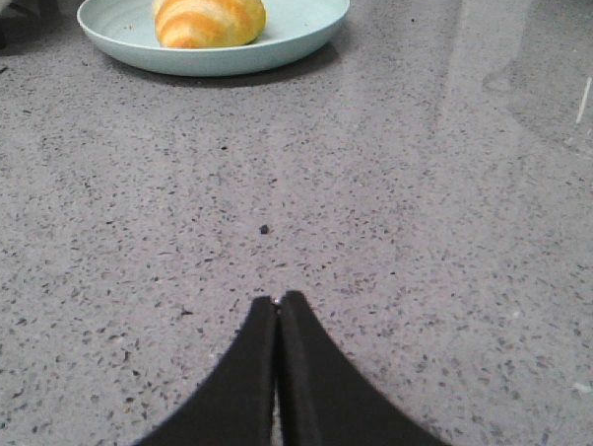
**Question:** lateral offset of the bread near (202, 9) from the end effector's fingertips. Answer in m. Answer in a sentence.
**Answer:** The sideways correction needed to align the end effector with the bread near (202, 9) is 0.050 m left.

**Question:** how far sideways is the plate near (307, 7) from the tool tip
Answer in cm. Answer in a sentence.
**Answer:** In the left-right direction, the plate near (307, 7) is displaced from the claw by 2.6 cm right.

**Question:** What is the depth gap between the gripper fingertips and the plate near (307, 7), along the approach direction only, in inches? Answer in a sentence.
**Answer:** Only counting the approach direction, the plate near (307, 7) is forward of the fingertip plane by 13.4 in.

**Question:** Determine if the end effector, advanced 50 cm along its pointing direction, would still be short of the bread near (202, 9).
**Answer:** no

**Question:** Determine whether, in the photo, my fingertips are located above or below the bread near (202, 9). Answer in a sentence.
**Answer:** The fingertips appear below the bread near (202, 9) in the photo.

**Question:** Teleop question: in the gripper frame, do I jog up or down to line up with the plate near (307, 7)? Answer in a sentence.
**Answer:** In the gripper's own frame, pointing straight at the plate near (307, 7) requires the gripper to move up.

